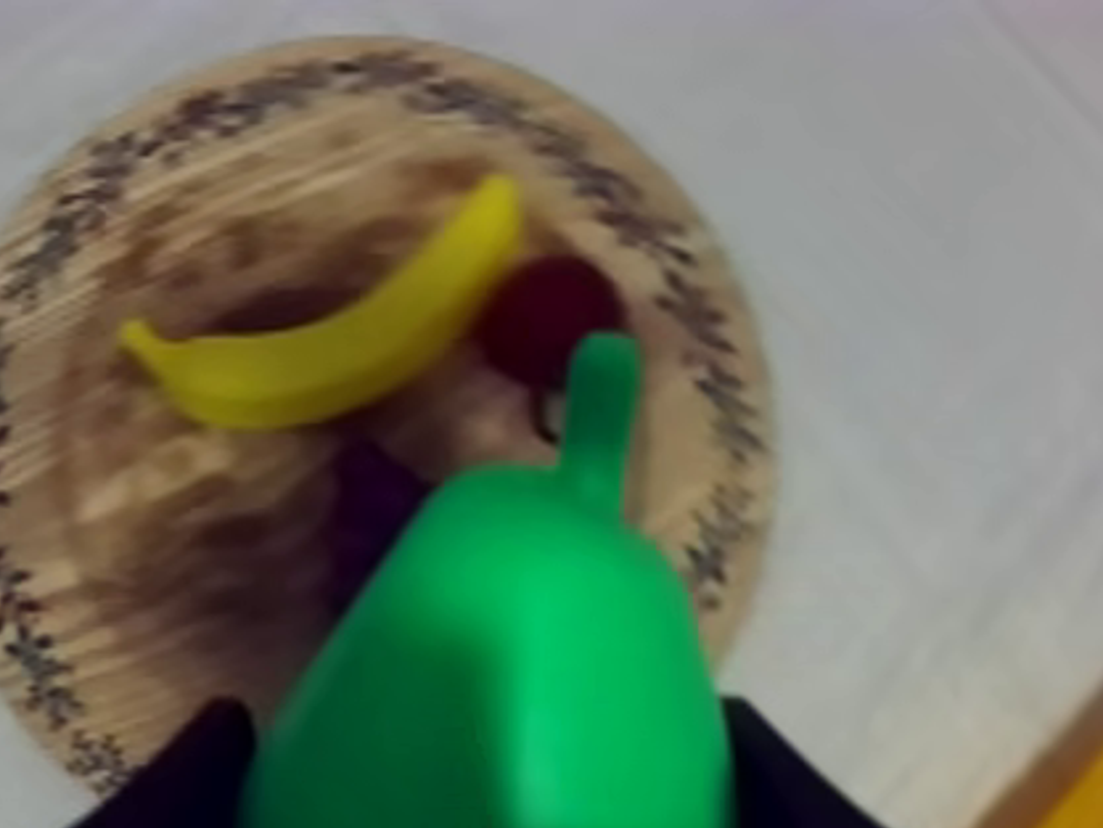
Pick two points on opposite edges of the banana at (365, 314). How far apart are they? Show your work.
True size ≈ 12.5 cm
Edge pixels: (167, 394), (511, 256)
Size in the image = √((511 - 167)² + (394 - 256)²) = 371 px
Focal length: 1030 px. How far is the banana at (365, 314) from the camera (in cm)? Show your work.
Depth = focal length × true size / size in the image = 1030 × 12.5 / 371 = 34.7 cm
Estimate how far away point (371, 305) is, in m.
0.330
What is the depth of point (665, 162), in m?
0.384
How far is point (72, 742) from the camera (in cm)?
33.1
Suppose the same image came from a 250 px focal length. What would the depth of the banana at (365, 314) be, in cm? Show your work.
Depth = focal length × true size / size in the image = 250 × 12.5 / 371 = 8.4 cm
